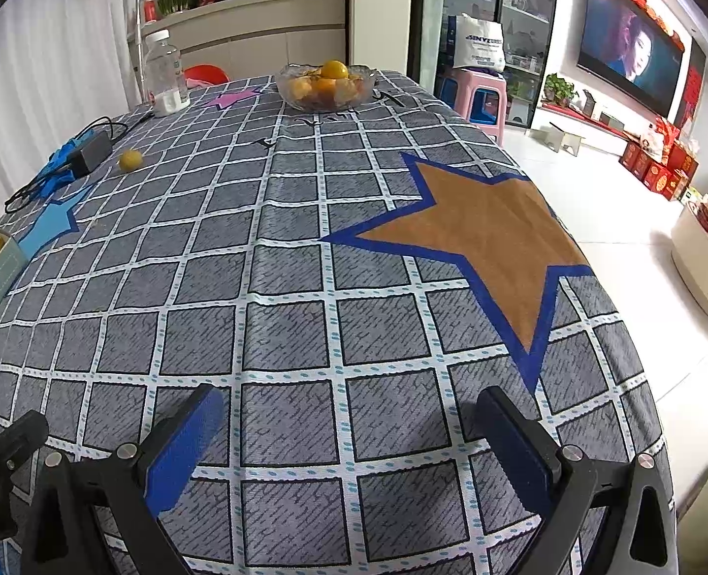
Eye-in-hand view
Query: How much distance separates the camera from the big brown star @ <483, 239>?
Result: 16.7 cm
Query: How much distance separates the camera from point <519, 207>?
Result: 18.3 cm
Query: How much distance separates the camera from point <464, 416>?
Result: 10.6 cm
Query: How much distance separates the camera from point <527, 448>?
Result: 6.7 cm
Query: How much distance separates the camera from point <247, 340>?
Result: 12.6 cm
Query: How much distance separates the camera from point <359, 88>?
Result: 30.3 cm
